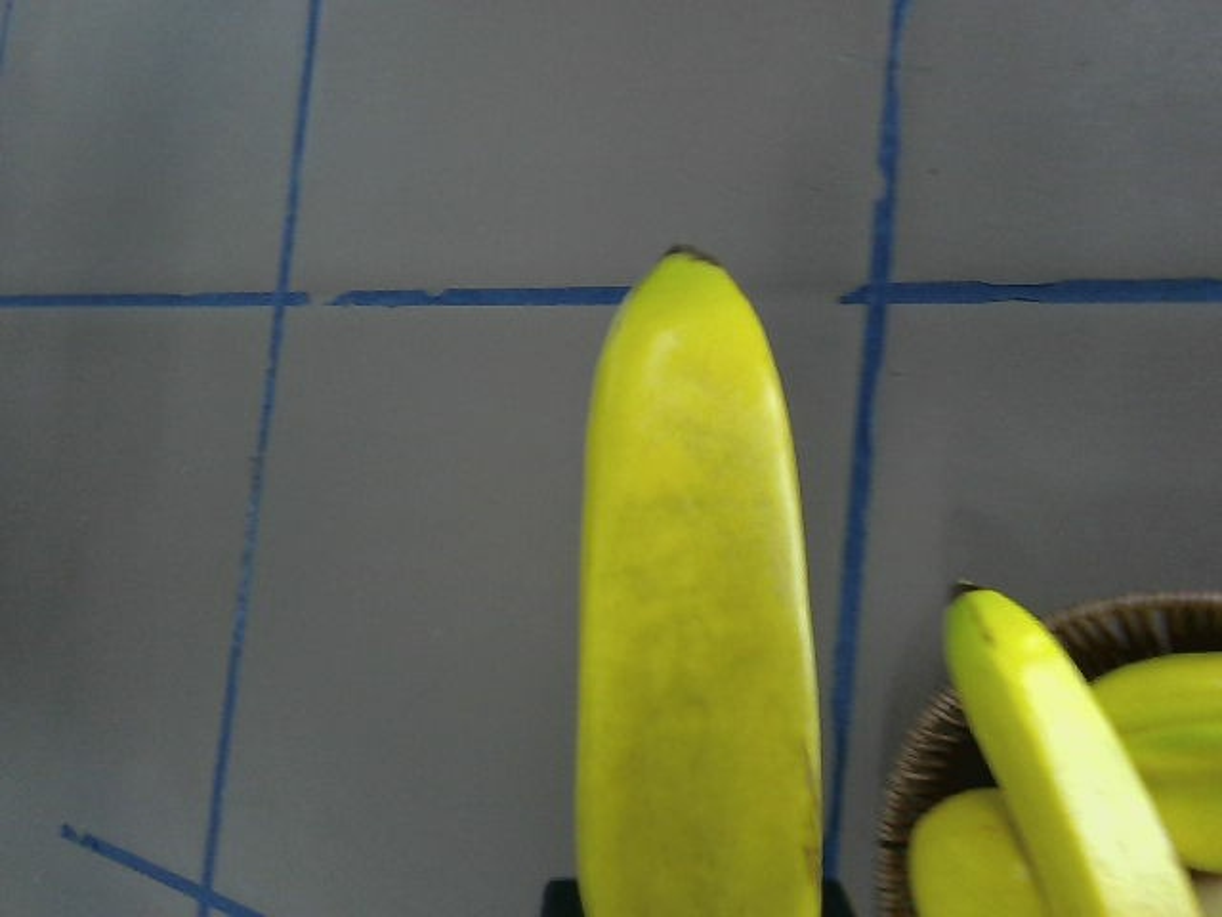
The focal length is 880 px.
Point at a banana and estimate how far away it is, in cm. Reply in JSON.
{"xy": [697, 707], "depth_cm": 12.2}
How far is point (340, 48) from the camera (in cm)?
59.9
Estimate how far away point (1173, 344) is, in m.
0.362
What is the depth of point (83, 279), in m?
0.708
